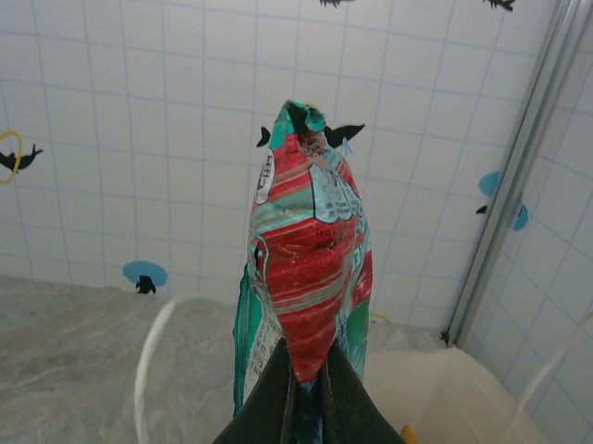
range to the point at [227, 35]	554 millimeters
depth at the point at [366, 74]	570 millimeters
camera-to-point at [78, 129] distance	616 millimeters
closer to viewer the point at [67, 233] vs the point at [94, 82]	the point at [94, 82]
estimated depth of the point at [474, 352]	680 millimeters
